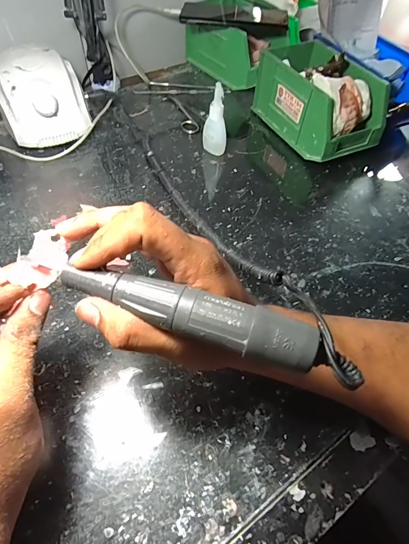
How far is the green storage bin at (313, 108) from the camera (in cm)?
47.3
